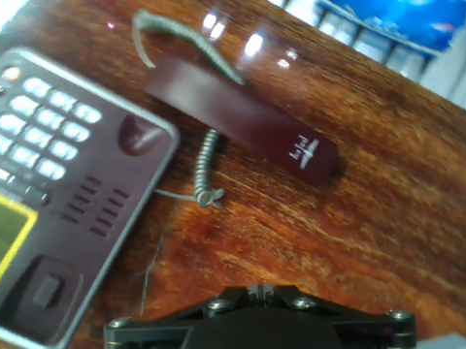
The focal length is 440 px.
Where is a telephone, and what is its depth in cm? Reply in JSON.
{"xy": [43, 184], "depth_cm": 35.5}
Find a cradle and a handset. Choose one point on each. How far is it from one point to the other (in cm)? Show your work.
Cradle: at (101, 209), depth: about 36.2 cm
Handset: at (246, 122), depth: about 39.3 cm
Gap across the image: about 13.9 cm
Depth gap = 39.3 - 36.2 = 3.1 cm
Straight-line distance = sqrt(gap across the image^2 + depth gap^2) = sqrt(13.9^2 + 3.1^2) = 14.2 cm
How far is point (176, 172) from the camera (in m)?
0.413
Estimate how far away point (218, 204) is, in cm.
41.6
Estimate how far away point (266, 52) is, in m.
0.430
